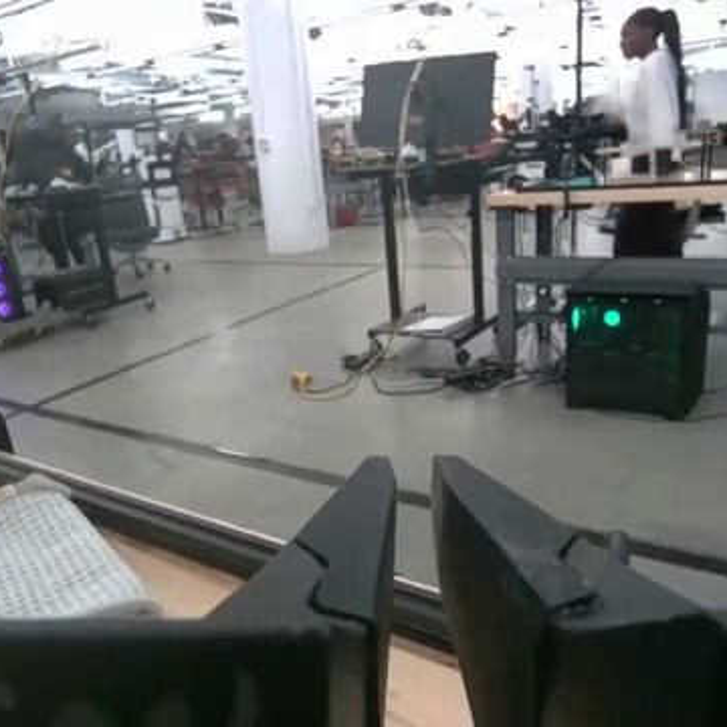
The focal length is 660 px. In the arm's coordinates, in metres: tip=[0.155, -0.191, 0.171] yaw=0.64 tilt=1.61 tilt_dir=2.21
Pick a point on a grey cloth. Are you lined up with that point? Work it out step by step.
Grey cloth: at (19, 562)
Spot straight below the gripper: below the image
Gap right in the image ≈ -0.220 m
Gap up in the image ≈ 0.245 m
Image right, in the arm's axes = (cos(yaw), sin(yaw)) = (cos(0.64), sin(0.64)) = (0.802, 0.597)
Image up, in the arm's axes = (-sin(yaw), cos(yaw)) = (-0.597, 0.802)
Move = gap right × image right + gap up × image up = -0.220 × (0.802, 0.597) + 0.245 × (-0.597, 0.802) = (-0.323, 0.065) m
Target = tip + move = (0.155, -0.191) + (-0.323, 0.065) = (-0.168, -0.126) m
Length of the move = √((-0.323)² + 0.065²) = 0.329 m
Lined up (within 0.02 m)? 0.329 ≥ 0.02, so no
